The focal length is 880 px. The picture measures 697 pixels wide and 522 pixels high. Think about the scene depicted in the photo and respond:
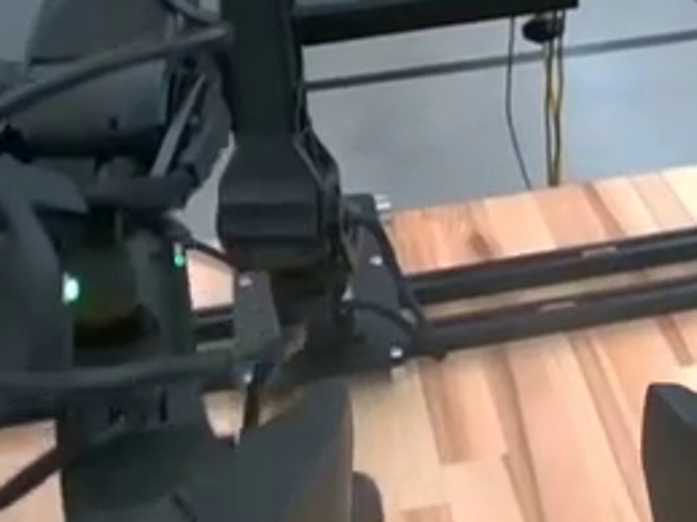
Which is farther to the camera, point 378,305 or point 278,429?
point 378,305

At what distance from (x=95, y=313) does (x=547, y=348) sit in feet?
1.363

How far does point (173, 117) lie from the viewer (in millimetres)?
347

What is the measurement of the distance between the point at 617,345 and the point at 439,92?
2.124 metres

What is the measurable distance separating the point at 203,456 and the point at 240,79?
0.279 m

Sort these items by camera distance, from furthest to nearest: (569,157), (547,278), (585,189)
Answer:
(569,157), (585,189), (547,278)

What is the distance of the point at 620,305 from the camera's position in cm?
65.4

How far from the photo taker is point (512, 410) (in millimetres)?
605

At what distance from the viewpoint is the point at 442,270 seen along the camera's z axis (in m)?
0.703

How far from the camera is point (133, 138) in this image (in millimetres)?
338

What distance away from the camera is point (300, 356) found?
2.119ft

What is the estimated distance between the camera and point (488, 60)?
110.67 inches

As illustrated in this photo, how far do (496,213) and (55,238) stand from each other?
0.527m

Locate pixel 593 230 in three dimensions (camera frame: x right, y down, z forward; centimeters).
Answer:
(21.2, -2.6, 73.5)

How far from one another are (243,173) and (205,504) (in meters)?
0.493

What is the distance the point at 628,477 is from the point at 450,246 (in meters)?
0.263

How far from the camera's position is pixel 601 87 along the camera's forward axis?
104.81 inches

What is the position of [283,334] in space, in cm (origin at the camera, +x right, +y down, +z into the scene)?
(-4.5, 5.4, 63.8)

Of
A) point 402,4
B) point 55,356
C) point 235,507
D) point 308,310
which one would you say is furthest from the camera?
point 402,4

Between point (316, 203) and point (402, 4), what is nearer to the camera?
point (316, 203)

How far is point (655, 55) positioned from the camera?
2783 mm

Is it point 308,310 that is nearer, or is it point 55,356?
point 55,356

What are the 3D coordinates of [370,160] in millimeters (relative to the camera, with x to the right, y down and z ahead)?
(66, -279, 2433)
